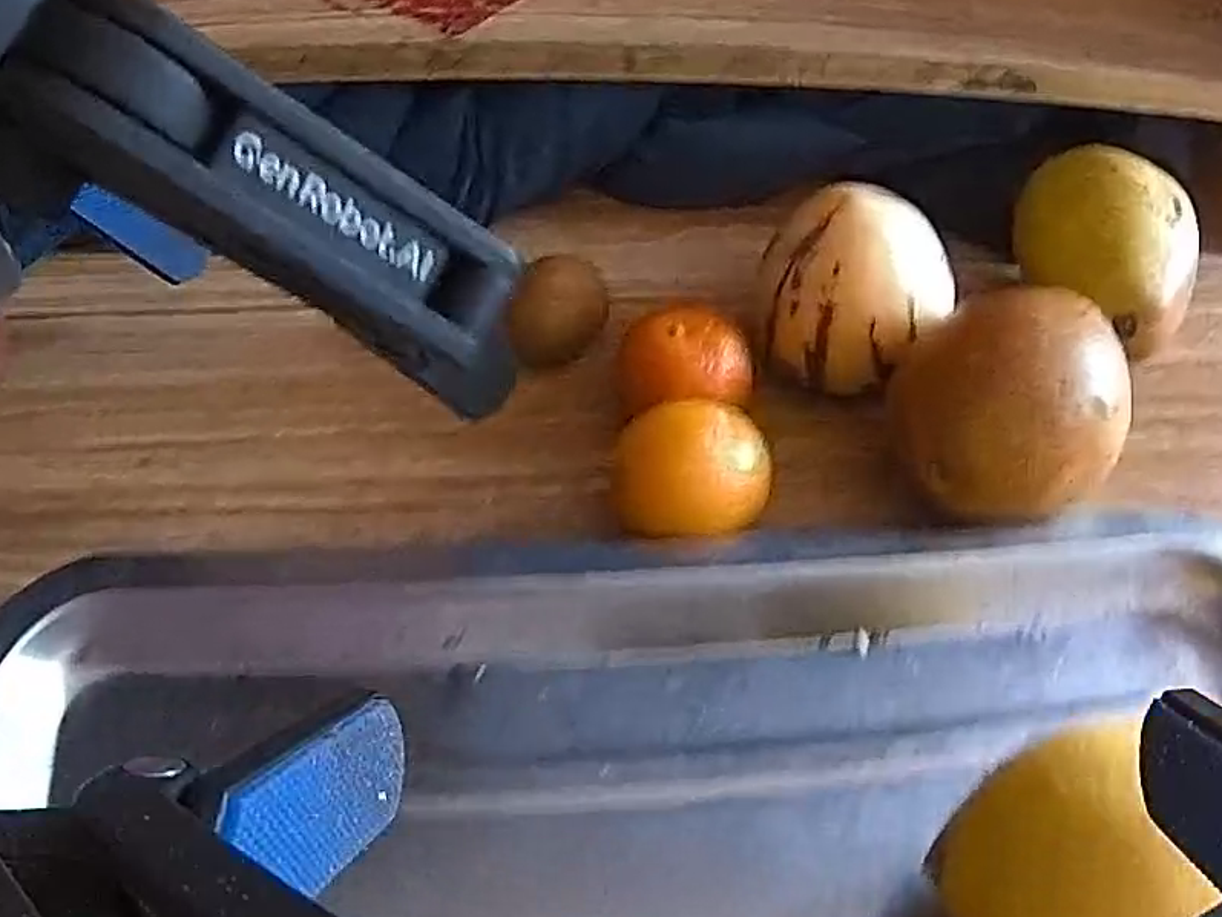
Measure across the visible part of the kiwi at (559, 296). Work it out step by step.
Actual size ~ 2.9 cm
Edges: (559, 253), (559, 368)
Apparent size = 368 - 253 = 115 px
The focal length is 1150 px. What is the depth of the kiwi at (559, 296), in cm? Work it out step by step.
Distance = focal length * actual size / apparent size = 1150 * 2.9 / 115 = 29.0 cm
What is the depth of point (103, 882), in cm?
7.5
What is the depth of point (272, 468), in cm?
25.7
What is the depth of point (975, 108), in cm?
34.8
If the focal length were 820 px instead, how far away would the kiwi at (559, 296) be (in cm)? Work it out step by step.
Distance = focal length * actual size / apparent size = 820 * 2.9 / 115 = 20.7 cm
